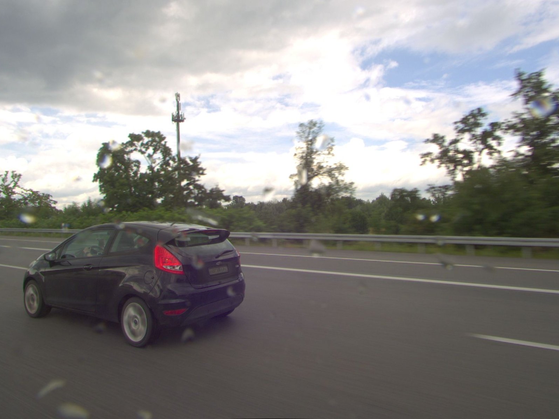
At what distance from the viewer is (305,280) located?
849cm

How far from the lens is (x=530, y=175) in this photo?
18.9m

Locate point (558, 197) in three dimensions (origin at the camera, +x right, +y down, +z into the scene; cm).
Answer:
(1454, -62, 1838)

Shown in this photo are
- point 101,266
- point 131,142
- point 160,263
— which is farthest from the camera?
point 131,142

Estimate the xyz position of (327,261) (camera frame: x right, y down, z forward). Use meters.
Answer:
(1.73, 1.81, 12.42)

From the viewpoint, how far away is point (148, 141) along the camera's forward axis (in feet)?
140

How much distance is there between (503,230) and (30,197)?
64731mm

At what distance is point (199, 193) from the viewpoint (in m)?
35.7

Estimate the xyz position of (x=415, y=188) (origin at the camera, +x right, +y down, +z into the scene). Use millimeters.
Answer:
(13027, -1930, 33423)

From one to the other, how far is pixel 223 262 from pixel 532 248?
17973 millimetres

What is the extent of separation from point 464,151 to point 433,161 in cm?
329

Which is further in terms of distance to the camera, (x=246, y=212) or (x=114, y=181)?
(x=114, y=181)

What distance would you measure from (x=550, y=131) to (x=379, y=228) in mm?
11541

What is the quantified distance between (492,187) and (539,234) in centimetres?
286

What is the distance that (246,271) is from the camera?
3.50 m

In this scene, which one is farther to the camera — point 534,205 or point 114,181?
point 114,181

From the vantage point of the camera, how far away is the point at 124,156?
40393 millimetres

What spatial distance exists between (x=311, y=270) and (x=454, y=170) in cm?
2620

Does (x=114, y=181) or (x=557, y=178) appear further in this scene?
(x=114, y=181)

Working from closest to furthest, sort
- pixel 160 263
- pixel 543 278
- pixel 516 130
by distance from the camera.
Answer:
pixel 160 263 < pixel 543 278 < pixel 516 130

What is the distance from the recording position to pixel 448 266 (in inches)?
432

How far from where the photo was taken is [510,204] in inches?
653

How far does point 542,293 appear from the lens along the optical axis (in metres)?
6.98
